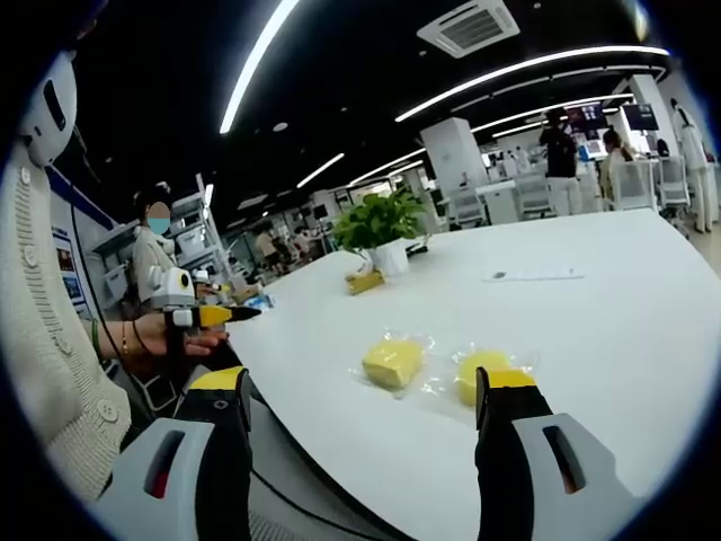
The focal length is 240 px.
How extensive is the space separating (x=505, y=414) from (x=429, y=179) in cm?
592.0

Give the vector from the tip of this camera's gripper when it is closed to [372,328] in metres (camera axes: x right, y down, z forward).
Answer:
(0.014, 0.100, 0.458)

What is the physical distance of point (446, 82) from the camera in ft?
9.592

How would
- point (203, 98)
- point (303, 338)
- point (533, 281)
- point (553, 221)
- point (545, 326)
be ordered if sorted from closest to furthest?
point (545, 326) → point (533, 281) → point (303, 338) → point (553, 221) → point (203, 98)

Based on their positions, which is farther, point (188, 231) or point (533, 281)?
point (188, 231)

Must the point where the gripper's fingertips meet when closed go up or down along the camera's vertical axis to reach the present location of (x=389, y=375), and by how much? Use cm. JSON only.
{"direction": "down", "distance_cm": 12.4}

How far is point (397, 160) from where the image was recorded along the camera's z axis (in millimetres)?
5308

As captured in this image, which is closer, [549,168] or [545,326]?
[545,326]

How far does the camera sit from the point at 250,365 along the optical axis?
59.1 cm

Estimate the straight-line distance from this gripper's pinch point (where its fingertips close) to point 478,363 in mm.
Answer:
232

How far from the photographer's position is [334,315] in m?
0.762

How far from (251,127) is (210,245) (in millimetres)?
1927

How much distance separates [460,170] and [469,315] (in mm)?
5479

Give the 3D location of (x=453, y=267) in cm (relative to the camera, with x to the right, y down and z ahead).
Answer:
(31.3, 0.3, 77.4)

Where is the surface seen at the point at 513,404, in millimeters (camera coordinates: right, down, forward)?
(59, 54, 67)

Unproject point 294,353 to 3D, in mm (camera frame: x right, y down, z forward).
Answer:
(-182, 233, 592)

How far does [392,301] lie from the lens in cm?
70.1

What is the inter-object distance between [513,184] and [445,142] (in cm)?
299.3

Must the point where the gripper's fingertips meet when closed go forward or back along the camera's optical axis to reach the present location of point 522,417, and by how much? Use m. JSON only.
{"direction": "back", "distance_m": 0.069}

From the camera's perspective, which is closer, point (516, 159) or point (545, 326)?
point (545, 326)

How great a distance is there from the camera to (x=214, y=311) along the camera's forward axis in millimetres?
258

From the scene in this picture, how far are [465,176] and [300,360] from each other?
18.356 ft

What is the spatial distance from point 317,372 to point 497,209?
10.445 ft

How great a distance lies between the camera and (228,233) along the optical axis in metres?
5.316

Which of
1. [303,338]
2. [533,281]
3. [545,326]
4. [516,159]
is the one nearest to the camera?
[545,326]

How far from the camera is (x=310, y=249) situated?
5712 mm

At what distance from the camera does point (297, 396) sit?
1.344 ft
